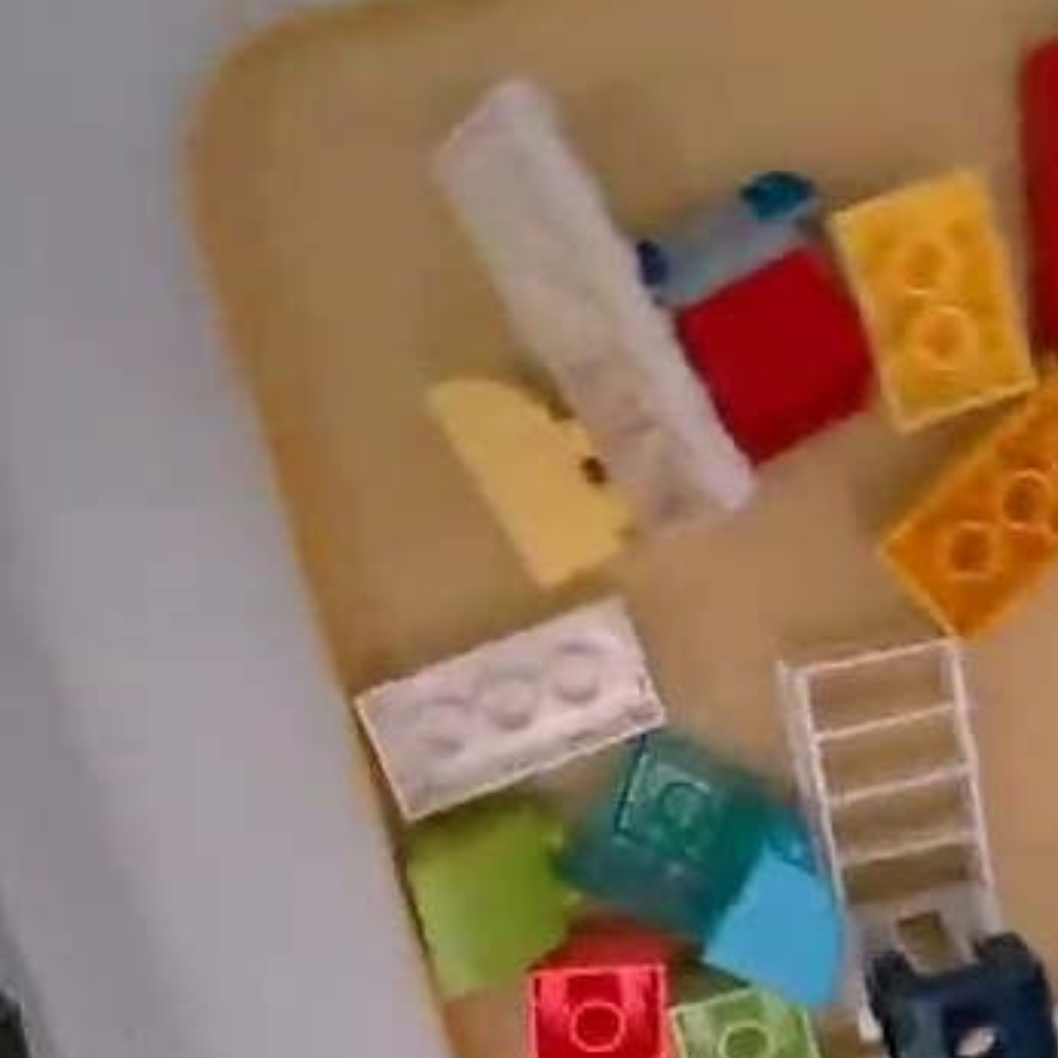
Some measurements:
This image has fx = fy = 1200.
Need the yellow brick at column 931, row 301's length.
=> 4.8 centimetres
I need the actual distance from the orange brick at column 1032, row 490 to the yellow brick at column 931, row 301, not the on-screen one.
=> 4.9 centimetres
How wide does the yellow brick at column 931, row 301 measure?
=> 3.3 centimetres
